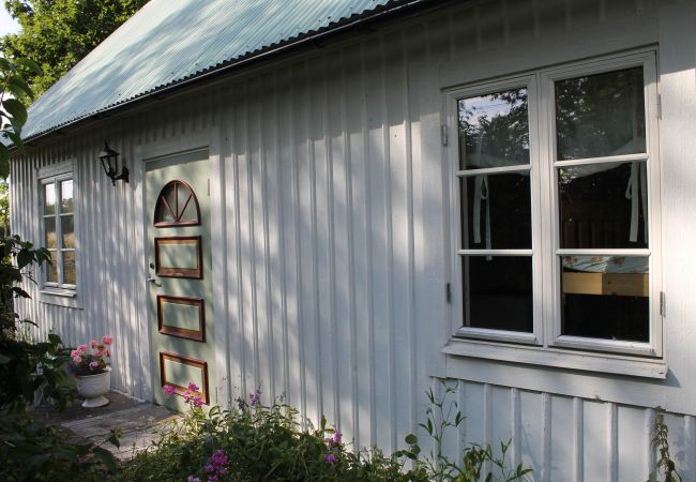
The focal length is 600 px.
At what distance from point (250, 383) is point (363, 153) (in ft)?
7.14

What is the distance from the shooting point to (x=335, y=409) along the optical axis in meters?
4.17

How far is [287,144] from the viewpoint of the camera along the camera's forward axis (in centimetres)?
452

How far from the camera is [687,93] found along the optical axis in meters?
2.64

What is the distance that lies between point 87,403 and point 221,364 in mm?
1933

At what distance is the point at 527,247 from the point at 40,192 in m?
7.40

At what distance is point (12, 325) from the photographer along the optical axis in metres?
2.56

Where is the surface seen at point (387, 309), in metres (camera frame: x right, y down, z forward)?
(0.25, 0.44, 3.83)

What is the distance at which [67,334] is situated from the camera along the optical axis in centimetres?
768

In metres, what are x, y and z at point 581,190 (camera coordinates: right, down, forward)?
(1.19, -0.26, 3.02)

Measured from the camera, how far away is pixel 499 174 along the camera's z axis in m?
3.32

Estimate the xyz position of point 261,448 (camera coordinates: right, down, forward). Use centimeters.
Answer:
(-53, 128, 368)

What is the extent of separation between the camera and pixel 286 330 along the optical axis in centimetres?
455

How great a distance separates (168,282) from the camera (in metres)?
5.88

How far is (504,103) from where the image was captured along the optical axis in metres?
3.32

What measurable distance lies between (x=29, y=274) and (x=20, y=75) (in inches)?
57.8

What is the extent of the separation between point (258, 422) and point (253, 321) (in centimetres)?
80

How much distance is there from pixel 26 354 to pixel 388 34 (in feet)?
9.12

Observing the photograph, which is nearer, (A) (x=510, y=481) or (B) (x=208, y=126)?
(A) (x=510, y=481)

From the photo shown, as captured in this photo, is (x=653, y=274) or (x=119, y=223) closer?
(x=653, y=274)

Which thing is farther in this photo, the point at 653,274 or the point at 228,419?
the point at 228,419

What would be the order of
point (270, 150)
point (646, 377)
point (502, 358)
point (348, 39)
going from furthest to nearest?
point (270, 150) → point (348, 39) → point (502, 358) → point (646, 377)

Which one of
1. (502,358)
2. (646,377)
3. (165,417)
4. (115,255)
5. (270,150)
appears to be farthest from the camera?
(115,255)
